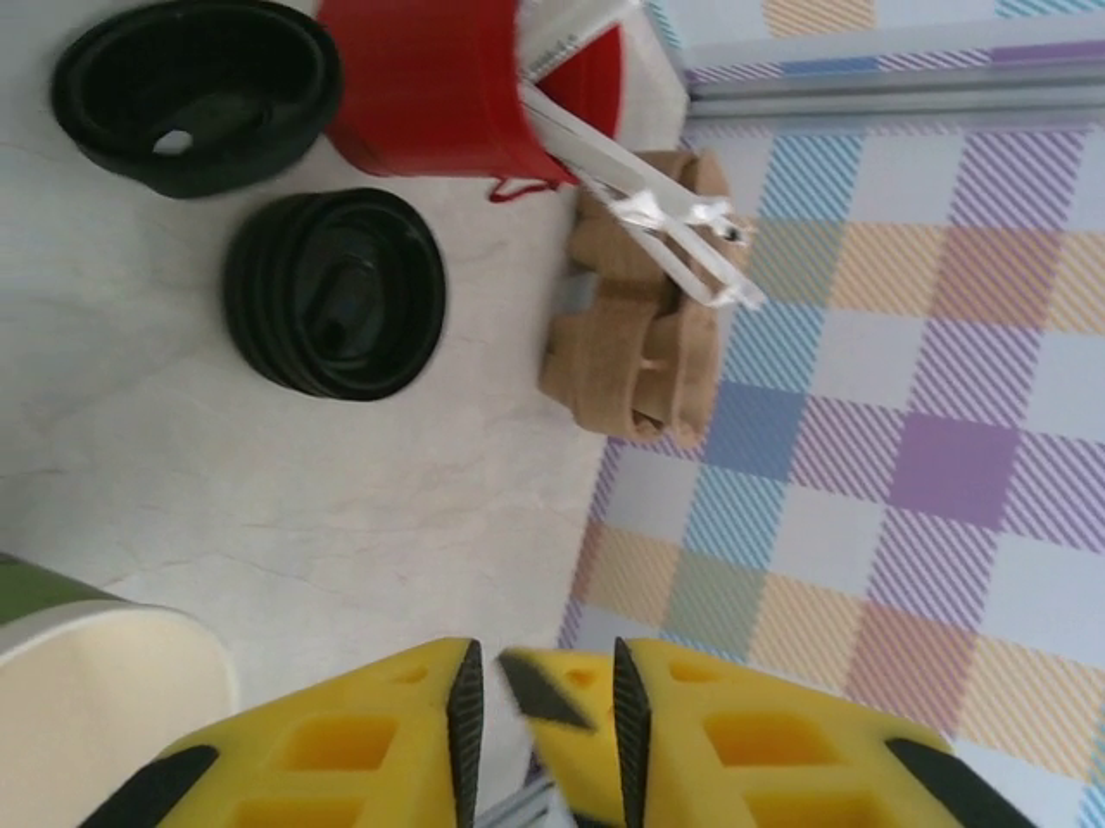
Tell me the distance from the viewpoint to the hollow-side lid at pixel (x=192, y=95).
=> 258 mm
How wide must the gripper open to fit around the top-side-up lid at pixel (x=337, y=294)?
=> 98 mm
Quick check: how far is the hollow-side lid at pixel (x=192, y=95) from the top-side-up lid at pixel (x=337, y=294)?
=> 92 mm
